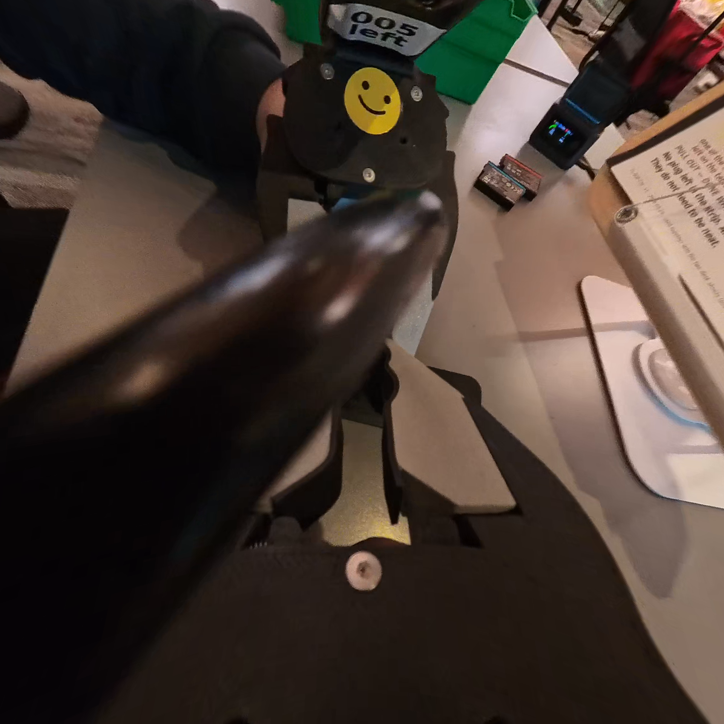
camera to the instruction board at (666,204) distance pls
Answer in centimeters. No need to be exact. About 21 cm from the camera.
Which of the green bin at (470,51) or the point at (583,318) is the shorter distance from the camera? The point at (583,318), by the look of it.
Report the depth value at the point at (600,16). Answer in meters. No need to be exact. Depth: 4.08 m.
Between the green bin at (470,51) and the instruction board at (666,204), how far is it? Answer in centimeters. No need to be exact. It comes to 33 cm.
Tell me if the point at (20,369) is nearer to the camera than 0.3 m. yes
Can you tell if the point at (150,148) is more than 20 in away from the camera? no
